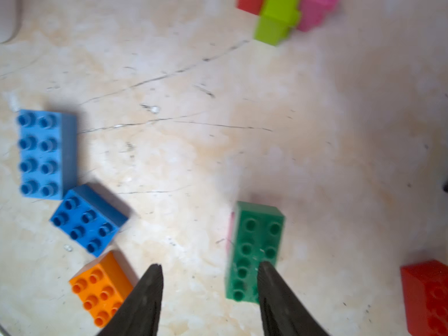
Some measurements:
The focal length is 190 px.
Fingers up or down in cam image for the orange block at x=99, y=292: Down.
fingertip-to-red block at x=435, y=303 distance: 0.202m.
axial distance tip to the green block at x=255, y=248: 0.035m.
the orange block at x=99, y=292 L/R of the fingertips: Left.
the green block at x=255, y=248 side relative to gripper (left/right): Right.
